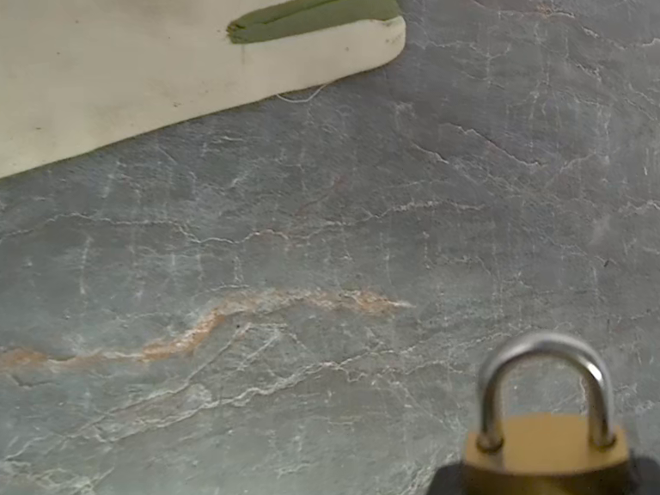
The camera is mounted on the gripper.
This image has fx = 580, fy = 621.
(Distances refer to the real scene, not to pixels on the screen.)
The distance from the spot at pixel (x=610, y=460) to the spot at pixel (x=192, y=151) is 0.253 m.
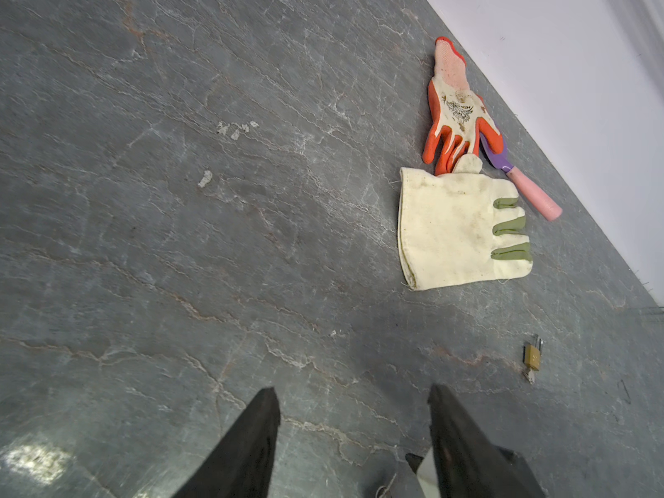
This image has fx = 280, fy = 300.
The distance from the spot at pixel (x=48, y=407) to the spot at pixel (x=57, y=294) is 0.059 m.
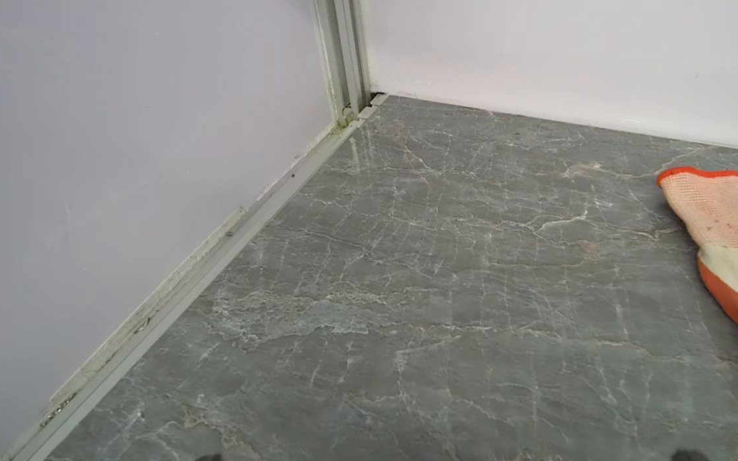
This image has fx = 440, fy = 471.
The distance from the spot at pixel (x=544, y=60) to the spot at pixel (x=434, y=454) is 0.343 m.
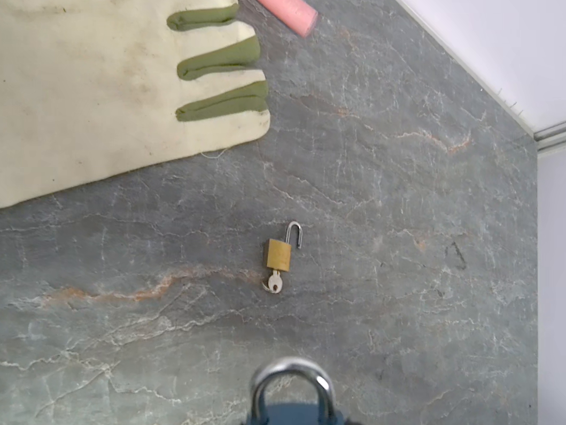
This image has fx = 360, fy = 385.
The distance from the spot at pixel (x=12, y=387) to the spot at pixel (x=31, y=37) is 0.209 m.
